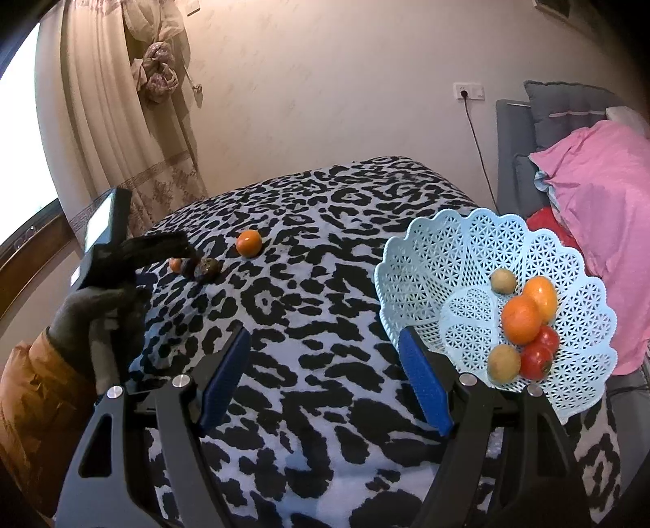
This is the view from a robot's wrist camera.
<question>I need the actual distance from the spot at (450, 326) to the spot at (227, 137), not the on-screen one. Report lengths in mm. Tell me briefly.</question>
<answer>Around 1374 mm.</answer>
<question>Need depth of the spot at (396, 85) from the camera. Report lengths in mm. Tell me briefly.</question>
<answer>Somewhere near 936 mm.</answer>
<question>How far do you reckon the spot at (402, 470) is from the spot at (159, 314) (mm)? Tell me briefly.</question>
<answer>Roughly 335 mm.</answer>
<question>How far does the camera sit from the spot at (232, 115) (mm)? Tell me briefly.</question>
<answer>I'd say 1082 mm.</answer>
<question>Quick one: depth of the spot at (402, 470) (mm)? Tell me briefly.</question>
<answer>107 mm.</answer>
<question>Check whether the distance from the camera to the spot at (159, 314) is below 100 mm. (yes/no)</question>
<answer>no</answer>
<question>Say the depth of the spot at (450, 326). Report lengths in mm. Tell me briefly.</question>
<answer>187 mm, roughly.</answer>
